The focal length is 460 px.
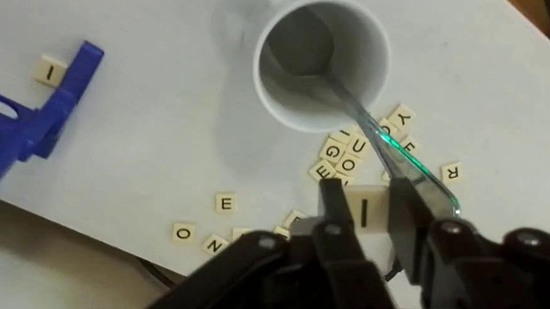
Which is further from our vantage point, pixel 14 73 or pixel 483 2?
pixel 483 2

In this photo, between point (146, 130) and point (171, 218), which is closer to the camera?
point (146, 130)

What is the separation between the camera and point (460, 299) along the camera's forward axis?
0.100 m

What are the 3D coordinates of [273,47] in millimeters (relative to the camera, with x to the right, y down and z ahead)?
(-1, -74, 322)

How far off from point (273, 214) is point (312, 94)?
0.494 ft

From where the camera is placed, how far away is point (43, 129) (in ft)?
0.941

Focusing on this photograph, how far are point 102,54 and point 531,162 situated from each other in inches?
15.36

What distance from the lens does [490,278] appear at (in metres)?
0.097

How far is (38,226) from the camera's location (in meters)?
0.408

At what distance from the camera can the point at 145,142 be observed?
372mm

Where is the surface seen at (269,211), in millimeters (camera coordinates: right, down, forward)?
(-5, 51, 415)

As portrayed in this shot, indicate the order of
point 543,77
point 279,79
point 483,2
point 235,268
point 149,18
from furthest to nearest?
point 543,77 > point 483,2 > point 149,18 > point 279,79 > point 235,268

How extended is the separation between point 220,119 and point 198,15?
8.2cm

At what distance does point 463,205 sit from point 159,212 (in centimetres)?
28.6

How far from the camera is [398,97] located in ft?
1.268

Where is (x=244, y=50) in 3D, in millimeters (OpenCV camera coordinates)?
(-23, -78, 349)

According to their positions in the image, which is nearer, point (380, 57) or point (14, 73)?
point (380, 57)

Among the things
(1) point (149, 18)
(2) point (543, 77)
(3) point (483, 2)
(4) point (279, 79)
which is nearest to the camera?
(4) point (279, 79)

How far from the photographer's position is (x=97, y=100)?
354 millimetres

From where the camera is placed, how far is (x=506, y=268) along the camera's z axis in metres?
0.101

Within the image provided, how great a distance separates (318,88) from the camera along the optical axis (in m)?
0.302

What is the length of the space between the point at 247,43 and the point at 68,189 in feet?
0.619

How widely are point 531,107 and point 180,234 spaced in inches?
13.09
